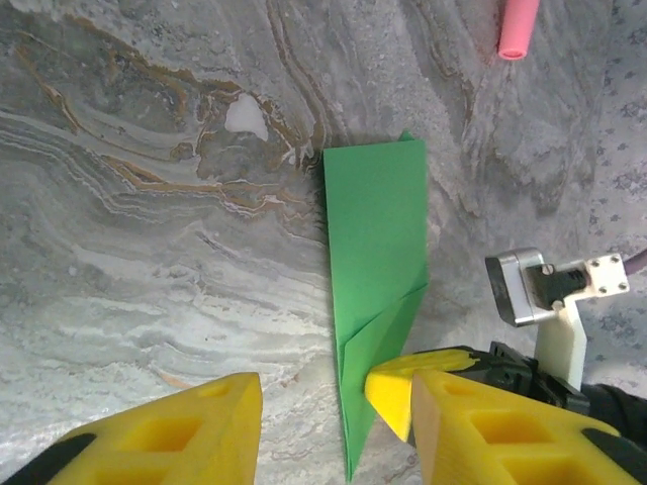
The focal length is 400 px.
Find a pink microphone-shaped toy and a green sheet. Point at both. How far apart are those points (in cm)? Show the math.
Pink microphone-shaped toy: at (518, 45), depth ~ 31.6 cm
Green sheet: at (376, 182), depth ~ 22.9 cm
Difference in the image plane ~ 17.6 cm
Depth difference = 31.6 - 22.9 = 8.7 cm
Straight-line distance = sqrt(difference in the image plane**2 + depth difference**2) = sqrt(17.6**2 + 8.7**2) = 19.6 cm
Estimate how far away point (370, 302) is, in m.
0.235
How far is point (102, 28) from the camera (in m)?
0.130
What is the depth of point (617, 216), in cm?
64.4
